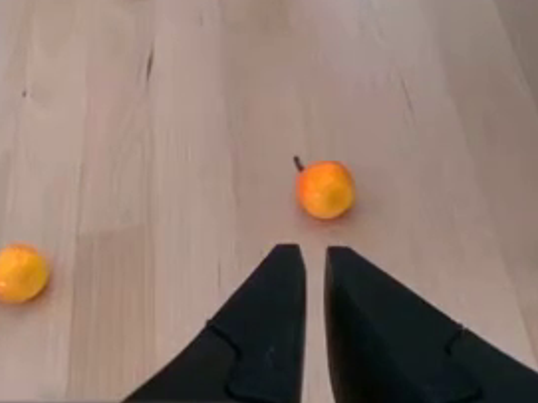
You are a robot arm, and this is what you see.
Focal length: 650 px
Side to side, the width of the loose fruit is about 3.2 cm.
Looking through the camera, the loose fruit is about 34.6 cm away.
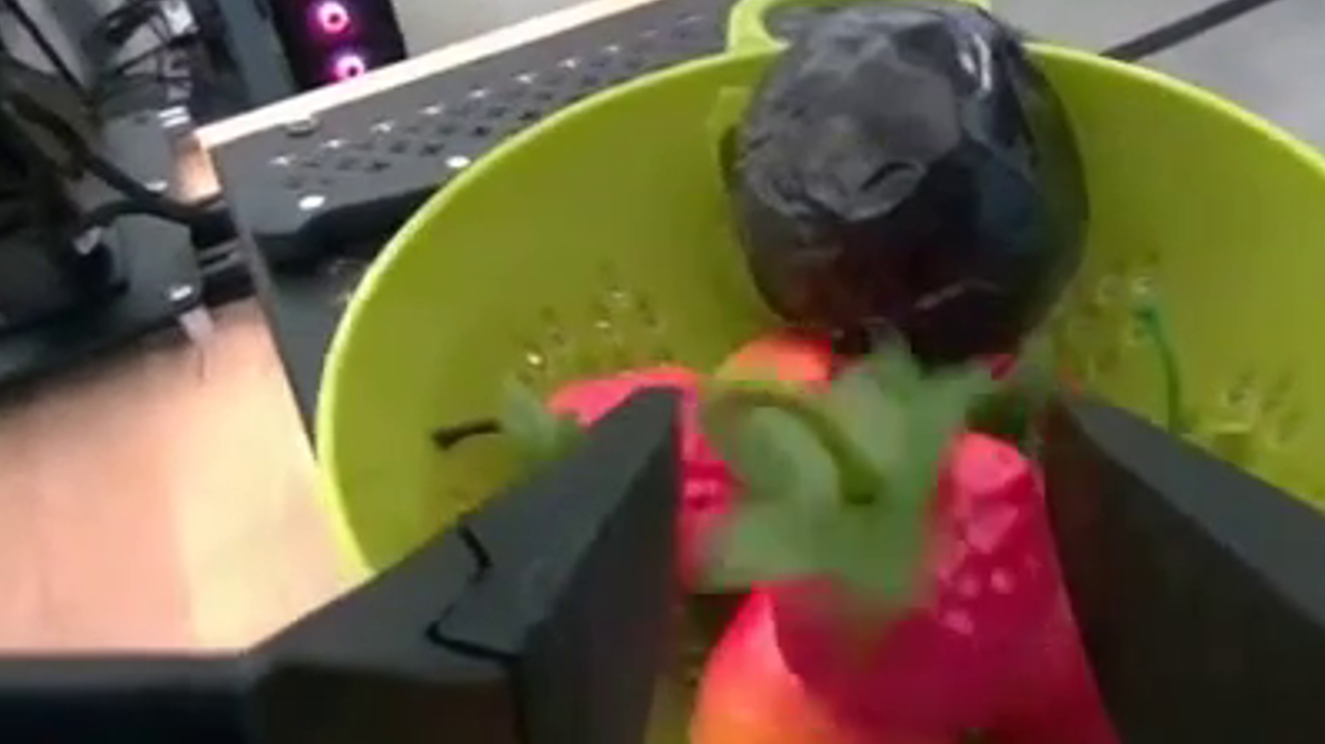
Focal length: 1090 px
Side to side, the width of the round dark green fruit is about 5.8 cm.
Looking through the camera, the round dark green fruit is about 16.2 cm away.
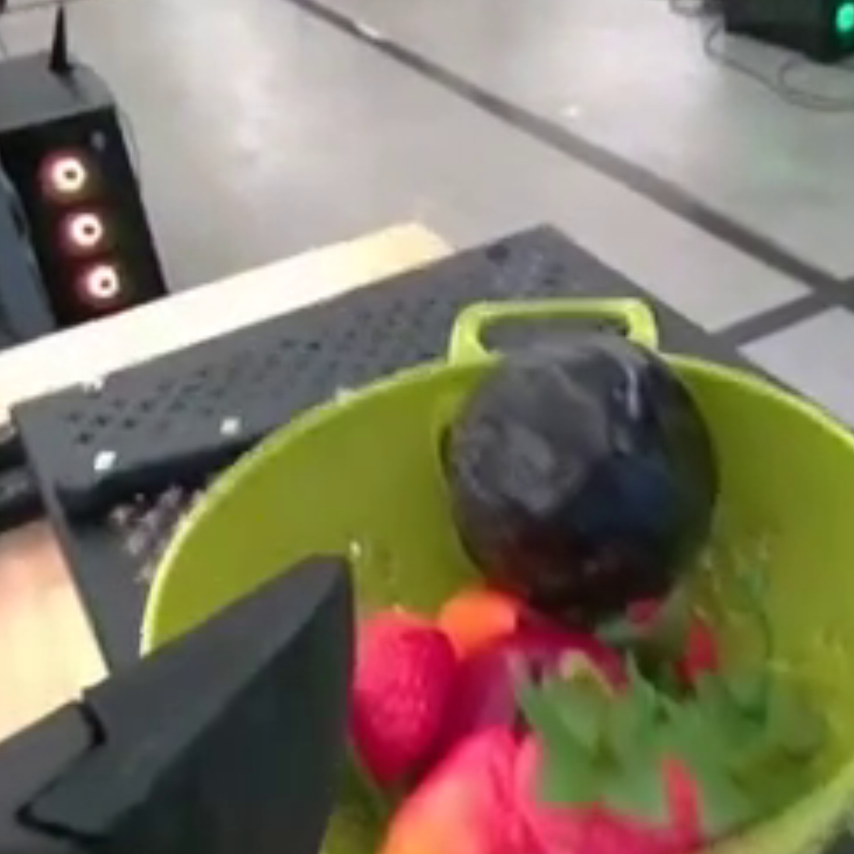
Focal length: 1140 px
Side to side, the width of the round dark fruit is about 5.8 cm.
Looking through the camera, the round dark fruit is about 23.2 cm away.
